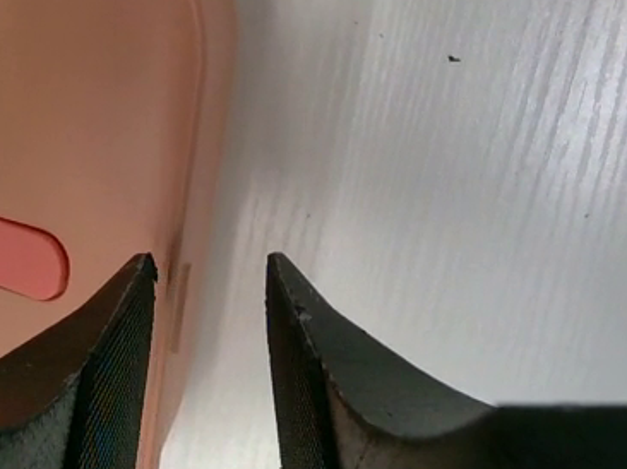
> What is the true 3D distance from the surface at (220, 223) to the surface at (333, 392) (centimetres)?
Straight line: 13.3 cm.
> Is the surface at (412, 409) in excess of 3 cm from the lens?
Yes
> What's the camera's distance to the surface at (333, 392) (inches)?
It's roughly 3.2 in from the lens.
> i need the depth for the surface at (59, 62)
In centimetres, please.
Around 14.1 cm.
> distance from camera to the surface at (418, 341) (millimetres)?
I'd say 217 mm.
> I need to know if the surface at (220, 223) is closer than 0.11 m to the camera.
No
